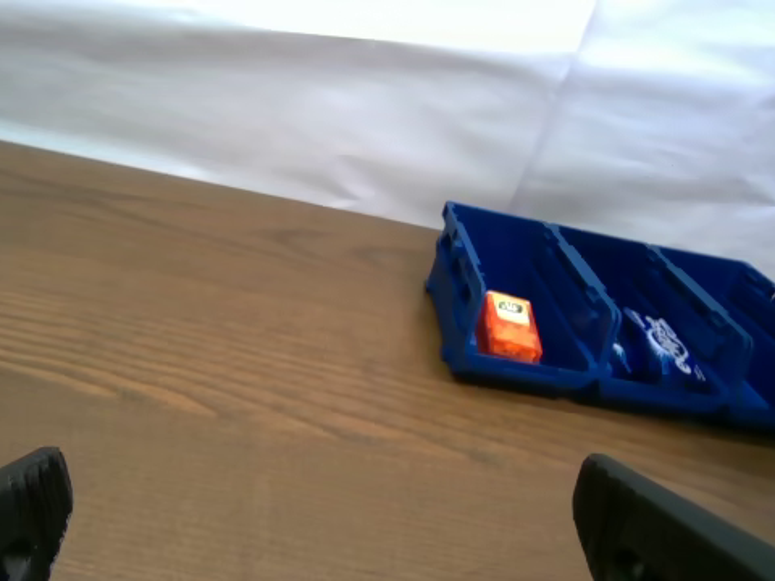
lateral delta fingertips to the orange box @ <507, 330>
Maybe 125 mm right.

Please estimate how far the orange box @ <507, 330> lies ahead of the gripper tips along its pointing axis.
265 mm from the fingertips.

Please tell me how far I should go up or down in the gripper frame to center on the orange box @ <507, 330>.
Shift 120 mm down.

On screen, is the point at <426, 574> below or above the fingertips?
In the shot, the point at <426, 574> is below the fingertips.

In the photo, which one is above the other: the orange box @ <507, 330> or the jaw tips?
The orange box @ <507, 330> appears above the jaw tips in the photo.

